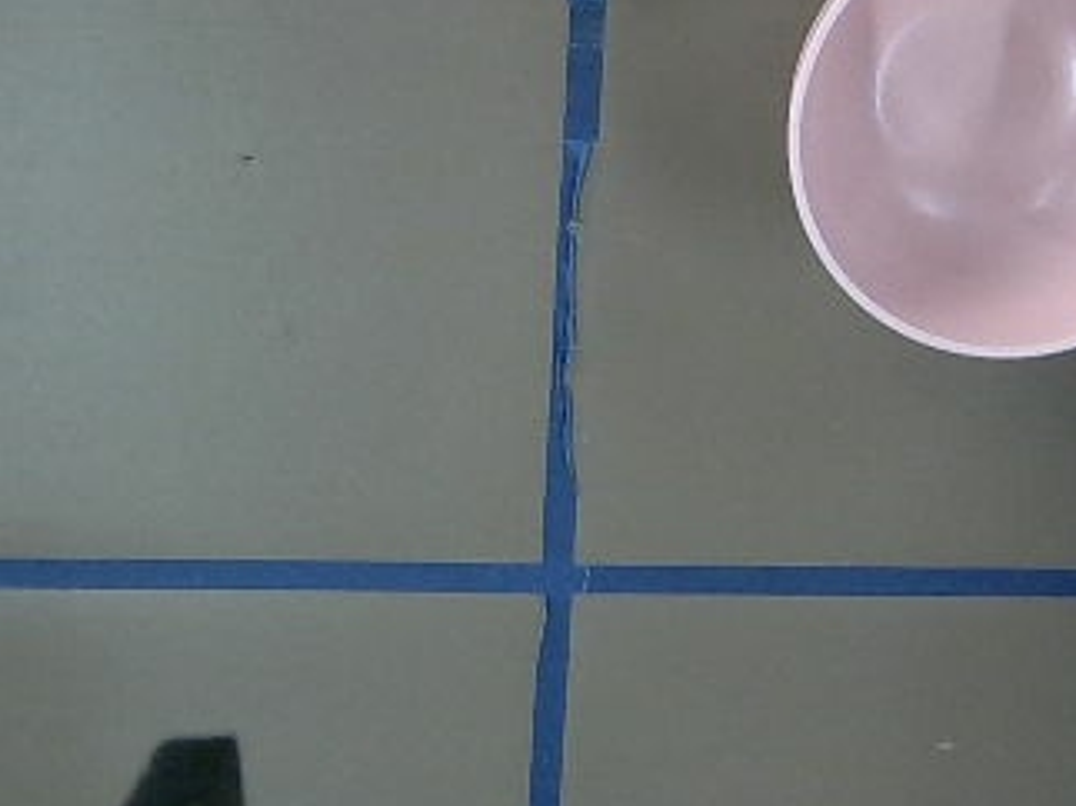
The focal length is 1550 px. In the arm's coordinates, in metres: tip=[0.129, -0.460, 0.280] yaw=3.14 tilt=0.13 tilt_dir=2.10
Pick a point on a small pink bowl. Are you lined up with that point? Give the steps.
Small pink bowl: pixel (1031, 78)
Going straight down, the gripper lands at: (570, 199)
Gap right in the image: about 0.127 m
Gap up in the image: about 0.031 m
Image right, in the arm's axes = (cos(yaw), sin(yaw)) = (cos(3.14), sin(3.14)) = (-1.000, 0.002)
Image up, in the arm's axes = (-sin(yaw), cos(yaw)) = (-0.002, -1.000)
Move = gap right * image right + gap up * image up = 0.127 * (-1.000, 0.002) + 0.031 * (-0.002, -1.000) = (-0.127, -0.031) m
Goal = tip + move = (0.129, -0.460) + (-0.127, -0.031) = (0.002, -0.491) m
Distance to move = sqrt((-0.127)^2 + (-0.031)^2) = 0.131 m
Lined up (within 0.02 m)? 0.131 >= 0.02, so no
